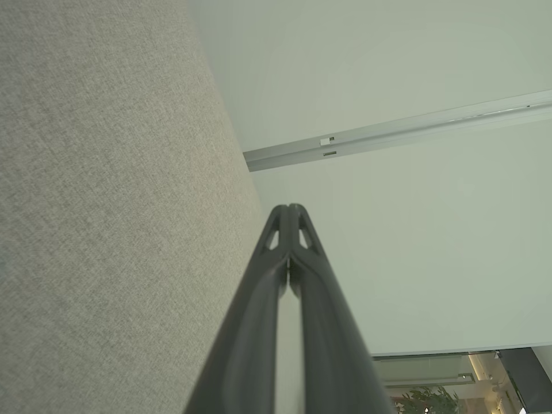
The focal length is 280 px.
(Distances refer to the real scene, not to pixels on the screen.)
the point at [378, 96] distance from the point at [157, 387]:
66.1 centimetres
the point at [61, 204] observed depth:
14.6 centimetres
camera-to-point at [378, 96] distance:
63.0 centimetres
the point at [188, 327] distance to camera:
23.3 centimetres
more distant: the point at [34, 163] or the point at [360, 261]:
the point at [360, 261]
